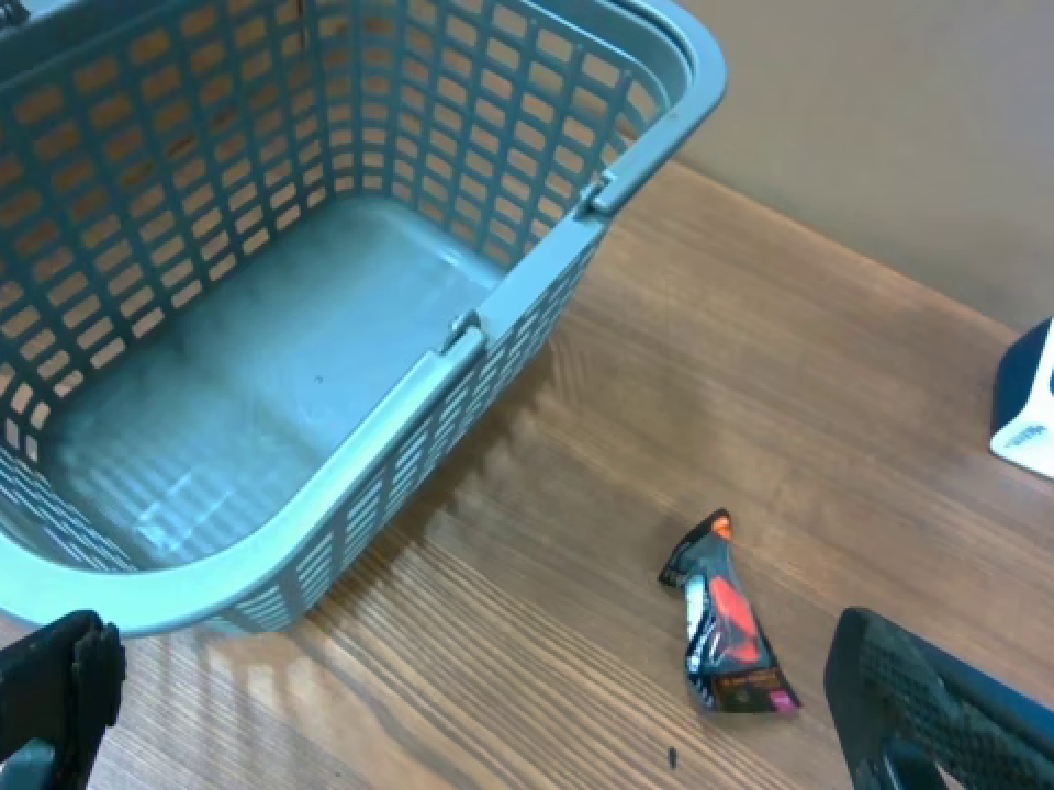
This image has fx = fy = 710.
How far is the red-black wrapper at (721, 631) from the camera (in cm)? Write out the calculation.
True size ~ 12.3 cm
Opposite edges: (685, 536), (752, 712)
Apparent size = sqrt((752 - 685)**2 + (712 - 536)**2) = 188 px
Depth = focal length * true size / apparent size = 710 * 12.3 / 188 = 46.5 cm
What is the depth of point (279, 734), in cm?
44.5
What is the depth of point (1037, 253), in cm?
65.8
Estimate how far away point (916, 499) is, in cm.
58.7
